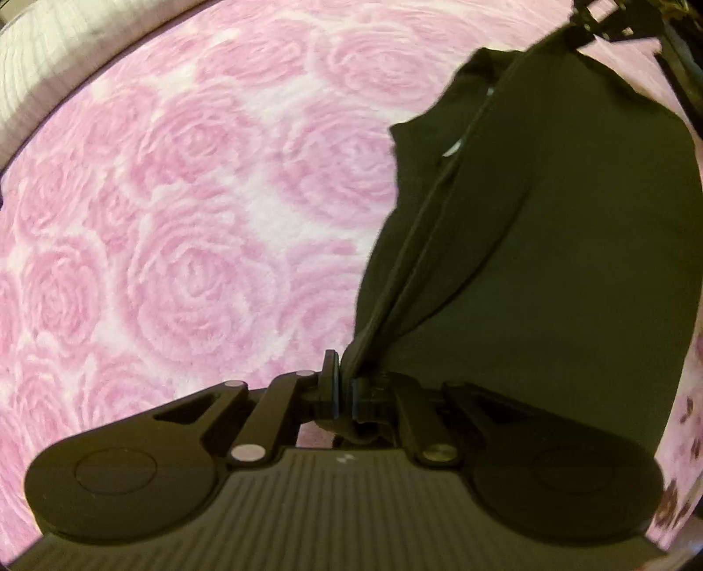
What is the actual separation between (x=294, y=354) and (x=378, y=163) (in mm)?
158

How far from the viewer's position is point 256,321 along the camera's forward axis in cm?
21.4

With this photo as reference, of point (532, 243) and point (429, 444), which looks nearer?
point (429, 444)

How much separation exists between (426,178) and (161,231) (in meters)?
0.208

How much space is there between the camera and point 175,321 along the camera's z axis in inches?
8.34

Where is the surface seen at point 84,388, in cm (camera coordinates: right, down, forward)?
(-22.4, 9.0, 19.4)

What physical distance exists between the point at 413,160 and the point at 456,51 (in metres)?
0.186

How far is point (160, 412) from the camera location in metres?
0.069

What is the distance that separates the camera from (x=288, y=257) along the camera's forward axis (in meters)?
0.226

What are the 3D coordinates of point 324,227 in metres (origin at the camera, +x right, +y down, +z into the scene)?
(-0.019, -0.039, 0.232)

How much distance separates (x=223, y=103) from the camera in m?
0.261

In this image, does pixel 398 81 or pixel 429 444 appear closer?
pixel 429 444

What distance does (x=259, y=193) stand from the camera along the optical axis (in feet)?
0.781

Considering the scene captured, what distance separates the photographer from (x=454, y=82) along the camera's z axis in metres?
0.254

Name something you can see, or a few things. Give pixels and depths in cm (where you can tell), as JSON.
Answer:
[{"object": "pink rose-patterned bed cover", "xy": [185, 246], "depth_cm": 22.7}, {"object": "black garment", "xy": [549, 272]}]

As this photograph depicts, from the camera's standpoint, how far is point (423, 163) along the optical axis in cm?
22.2

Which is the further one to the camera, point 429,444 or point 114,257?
point 114,257

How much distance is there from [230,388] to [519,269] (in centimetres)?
16.2
